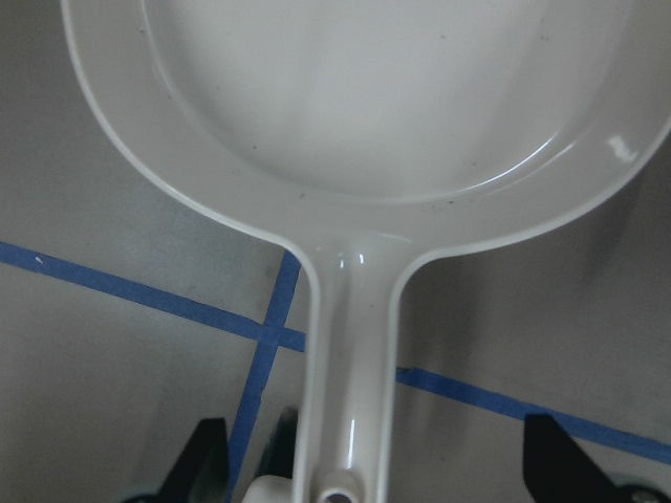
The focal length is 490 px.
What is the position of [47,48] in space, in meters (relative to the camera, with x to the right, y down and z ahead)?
(-0.129, -0.091, 0.216)

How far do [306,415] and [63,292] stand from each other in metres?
0.151

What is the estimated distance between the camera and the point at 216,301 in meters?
0.233

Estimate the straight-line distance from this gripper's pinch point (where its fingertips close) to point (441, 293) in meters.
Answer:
0.085

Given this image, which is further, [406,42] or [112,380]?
[112,380]

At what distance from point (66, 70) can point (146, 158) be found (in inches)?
3.54

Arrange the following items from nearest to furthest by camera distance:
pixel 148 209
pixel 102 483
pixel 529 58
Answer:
pixel 529 58 < pixel 148 209 < pixel 102 483

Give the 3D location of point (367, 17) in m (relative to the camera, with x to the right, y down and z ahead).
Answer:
(0.013, -0.100, 0.205)

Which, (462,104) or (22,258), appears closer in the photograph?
(462,104)

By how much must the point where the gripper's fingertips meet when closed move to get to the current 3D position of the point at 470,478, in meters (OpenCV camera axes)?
(0.055, 0.055, 0.083)

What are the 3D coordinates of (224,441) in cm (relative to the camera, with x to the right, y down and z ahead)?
(-3.3, 5.6, 14.5)

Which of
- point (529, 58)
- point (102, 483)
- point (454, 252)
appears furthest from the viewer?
point (102, 483)

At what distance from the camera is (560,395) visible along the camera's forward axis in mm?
233

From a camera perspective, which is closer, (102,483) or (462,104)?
(462,104)

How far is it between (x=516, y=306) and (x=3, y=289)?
247mm

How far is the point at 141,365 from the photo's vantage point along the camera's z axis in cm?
24.1

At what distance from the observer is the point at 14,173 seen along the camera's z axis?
8.92 inches

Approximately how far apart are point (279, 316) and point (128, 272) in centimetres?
7.5

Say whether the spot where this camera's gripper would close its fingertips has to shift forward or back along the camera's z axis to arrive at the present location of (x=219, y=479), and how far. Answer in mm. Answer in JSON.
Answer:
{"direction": "back", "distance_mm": 24}

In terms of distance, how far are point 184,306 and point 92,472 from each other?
105mm

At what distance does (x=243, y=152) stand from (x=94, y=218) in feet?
0.256

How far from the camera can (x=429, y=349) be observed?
0.762 feet

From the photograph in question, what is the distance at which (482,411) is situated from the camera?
0.236 metres

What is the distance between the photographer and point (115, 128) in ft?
0.542

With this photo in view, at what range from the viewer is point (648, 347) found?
0.227 metres

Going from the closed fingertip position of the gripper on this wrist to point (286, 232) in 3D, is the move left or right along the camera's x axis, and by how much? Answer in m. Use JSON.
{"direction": "left", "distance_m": 0.029}

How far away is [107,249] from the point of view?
23.1 cm
